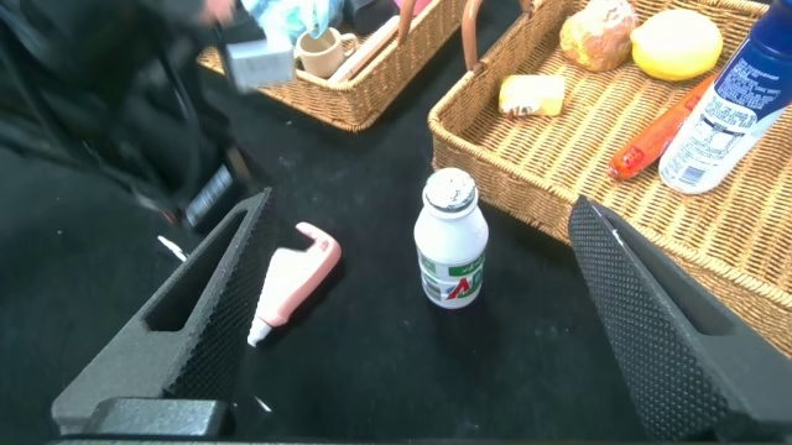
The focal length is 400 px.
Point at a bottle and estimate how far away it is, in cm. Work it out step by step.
Position in the image: (452, 230)
Edges: (415, 238), (486, 238)
Size in pixels = 486 − 415 = 71 px
Real size ≈ 4.9 cm
Depth = focal length × real size ÷ size in pixels = 400 × 4.9 ÷ 71 = 27.6 cm
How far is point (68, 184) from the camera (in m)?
0.497
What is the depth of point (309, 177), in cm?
44.8
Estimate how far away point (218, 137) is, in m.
0.266
